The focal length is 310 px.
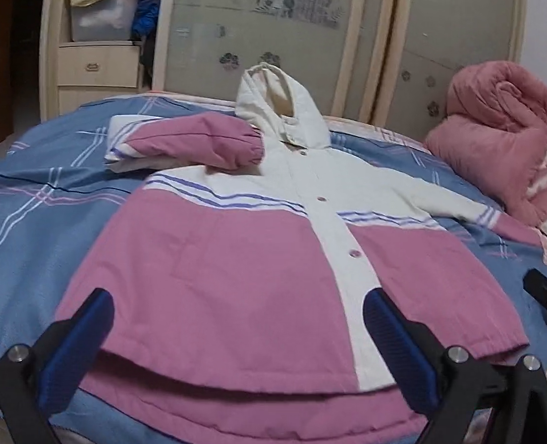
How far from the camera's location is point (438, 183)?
0.784 m

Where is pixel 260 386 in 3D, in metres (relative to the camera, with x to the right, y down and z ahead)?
(-0.006, 0.127, 0.211)

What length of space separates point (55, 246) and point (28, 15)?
3473 mm

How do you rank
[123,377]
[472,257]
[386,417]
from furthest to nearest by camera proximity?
[472,257]
[386,417]
[123,377]

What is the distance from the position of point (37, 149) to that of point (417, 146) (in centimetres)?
131.4

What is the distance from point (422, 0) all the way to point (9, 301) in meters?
1.631

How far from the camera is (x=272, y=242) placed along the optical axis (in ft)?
1.174

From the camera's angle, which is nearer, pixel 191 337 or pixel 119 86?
pixel 191 337

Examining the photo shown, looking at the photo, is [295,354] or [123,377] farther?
[295,354]

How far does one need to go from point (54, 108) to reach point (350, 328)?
1.534 m

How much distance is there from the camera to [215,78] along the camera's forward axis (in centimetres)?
113.7

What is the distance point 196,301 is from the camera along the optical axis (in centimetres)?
25.4

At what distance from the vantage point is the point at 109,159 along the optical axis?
15.51 inches

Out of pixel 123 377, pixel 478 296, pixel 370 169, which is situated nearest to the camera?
pixel 123 377

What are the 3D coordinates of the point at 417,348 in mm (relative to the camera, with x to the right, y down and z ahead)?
(45, 38, 80)

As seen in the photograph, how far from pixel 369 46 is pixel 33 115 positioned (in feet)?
8.728

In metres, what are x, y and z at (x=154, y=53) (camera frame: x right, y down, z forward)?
(-0.488, -0.713, 1.076)

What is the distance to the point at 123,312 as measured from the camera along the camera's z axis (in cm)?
20.8

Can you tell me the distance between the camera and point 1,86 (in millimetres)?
1359

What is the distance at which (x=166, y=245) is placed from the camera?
302mm

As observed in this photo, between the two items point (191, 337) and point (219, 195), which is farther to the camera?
point (219, 195)

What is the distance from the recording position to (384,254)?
1.286 feet

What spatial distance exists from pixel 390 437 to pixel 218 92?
125.2 cm
